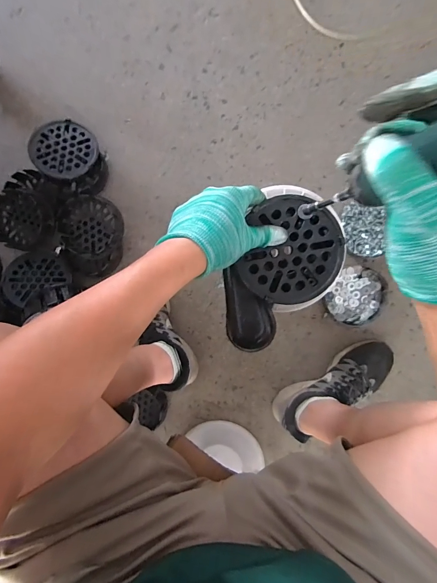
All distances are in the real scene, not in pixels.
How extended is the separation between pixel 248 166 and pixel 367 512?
62.8 centimetres

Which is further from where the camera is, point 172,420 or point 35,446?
point 172,420

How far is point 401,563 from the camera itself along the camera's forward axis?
30.3 centimetres

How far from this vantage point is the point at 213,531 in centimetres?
34.1

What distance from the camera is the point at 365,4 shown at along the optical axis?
0.608 metres

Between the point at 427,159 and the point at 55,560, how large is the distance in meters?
0.443

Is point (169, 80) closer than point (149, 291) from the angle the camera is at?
No

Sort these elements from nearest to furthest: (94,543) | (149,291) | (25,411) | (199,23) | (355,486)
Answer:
(25,411)
(149,291)
(94,543)
(355,486)
(199,23)

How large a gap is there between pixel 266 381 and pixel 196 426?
8.06 inches

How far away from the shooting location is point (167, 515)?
358 millimetres

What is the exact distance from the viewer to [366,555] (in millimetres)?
323

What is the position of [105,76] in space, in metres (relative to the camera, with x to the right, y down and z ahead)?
(-0.245, -0.462, 0.662)

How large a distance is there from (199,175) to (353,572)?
69.1 centimetres

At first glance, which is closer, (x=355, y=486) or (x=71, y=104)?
(x=355, y=486)

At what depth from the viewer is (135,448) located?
0.377 m

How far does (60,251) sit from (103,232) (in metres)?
0.126

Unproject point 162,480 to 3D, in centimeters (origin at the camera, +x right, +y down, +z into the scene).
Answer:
(-7.2, 24.0, 39.0)

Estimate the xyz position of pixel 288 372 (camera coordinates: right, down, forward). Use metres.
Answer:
(0.167, 0.192, 0.727)

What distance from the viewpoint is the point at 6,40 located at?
2.132 ft

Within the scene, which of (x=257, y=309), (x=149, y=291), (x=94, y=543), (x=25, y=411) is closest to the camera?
(x=25, y=411)

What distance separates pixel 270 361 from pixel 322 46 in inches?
26.90

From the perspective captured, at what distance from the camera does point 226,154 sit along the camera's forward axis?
68.0 centimetres

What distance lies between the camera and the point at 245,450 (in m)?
0.730
